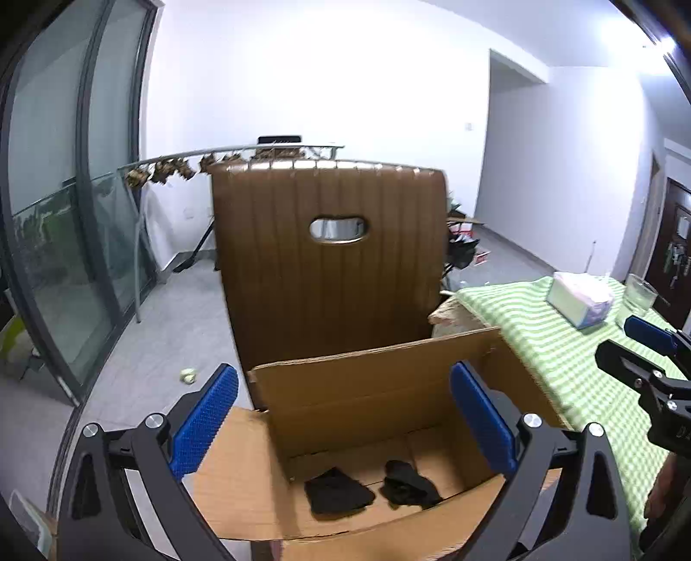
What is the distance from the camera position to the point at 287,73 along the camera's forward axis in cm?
157.6

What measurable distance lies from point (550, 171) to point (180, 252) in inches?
170.02

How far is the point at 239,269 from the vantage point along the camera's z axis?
382mm

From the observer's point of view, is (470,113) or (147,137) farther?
(470,113)

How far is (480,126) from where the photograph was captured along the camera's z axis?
6.922 ft

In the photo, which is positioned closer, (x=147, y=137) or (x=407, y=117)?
(x=147, y=137)

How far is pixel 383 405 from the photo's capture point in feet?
1.096

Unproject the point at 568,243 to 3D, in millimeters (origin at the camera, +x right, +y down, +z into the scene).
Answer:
(2629, -557, 2226)

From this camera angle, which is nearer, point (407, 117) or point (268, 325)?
point (268, 325)

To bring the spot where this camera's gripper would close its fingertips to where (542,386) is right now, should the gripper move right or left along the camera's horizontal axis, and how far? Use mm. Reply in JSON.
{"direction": "right", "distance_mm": 230}

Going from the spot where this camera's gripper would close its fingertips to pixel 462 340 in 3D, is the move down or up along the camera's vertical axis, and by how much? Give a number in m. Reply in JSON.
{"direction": "down", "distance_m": 0.026}

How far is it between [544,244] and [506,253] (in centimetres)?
55.2

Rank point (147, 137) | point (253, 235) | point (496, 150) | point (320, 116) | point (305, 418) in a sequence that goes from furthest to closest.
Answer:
1. point (496, 150)
2. point (320, 116)
3. point (147, 137)
4. point (253, 235)
5. point (305, 418)

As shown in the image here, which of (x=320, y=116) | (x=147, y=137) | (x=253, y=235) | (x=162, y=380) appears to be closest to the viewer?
(x=253, y=235)

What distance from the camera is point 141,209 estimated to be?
4.413ft

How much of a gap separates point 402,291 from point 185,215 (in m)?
2.369

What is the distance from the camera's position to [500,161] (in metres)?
3.112

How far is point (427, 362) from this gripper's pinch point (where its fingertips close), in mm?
204

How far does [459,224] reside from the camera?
86.26 inches

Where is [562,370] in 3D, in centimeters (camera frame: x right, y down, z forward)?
(28.3, 10.2, 24.3)

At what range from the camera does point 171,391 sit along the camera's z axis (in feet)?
3.304

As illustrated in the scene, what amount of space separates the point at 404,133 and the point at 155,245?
2409mm

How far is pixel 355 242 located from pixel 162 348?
1393mm

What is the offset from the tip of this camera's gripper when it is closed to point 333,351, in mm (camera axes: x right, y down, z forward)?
(-19, 77, 352)

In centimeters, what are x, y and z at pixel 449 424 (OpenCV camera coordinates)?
(19.7, 25.0, 42.3)

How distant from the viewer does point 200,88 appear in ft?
4.715

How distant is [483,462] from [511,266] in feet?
9.312
